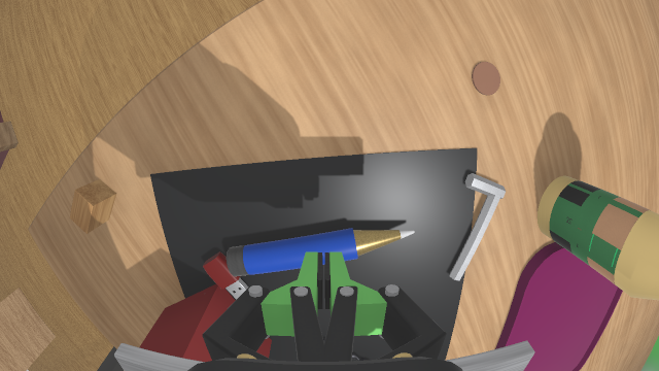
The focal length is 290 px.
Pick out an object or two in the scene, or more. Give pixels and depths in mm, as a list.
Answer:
- box (191, 325): 139 mm
- marker (298, 246): 156 mm
- hex key (480, 222): 166 mm
- bottle (604, 234): 109 mm
- tray (559, 310): 205 mm
- USB stick (223, 276): 167 mm

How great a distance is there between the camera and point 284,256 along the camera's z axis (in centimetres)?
15.5

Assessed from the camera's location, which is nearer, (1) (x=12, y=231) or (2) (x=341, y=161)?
(2) (x=341, y=161)

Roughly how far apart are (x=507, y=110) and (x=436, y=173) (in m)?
0.065

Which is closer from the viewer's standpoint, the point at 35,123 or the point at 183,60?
the point at 183,60

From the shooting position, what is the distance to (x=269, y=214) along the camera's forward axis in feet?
0.546

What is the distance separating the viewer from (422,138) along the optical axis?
0.159 m

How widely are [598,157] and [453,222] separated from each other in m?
0.156

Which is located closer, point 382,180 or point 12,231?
point 382,180

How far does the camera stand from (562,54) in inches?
5.65

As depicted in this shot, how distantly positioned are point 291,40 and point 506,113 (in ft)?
0.455

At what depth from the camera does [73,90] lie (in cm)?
87.0

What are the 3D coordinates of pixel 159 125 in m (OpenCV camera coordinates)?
(-0.104, -0.037, 0.150)

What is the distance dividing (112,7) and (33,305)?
2.219 metres

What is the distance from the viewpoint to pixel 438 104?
0.503ft

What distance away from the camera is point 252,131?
154mm

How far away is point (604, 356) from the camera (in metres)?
0.264

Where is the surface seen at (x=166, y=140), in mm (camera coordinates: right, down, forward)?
(-99, -27, 153)
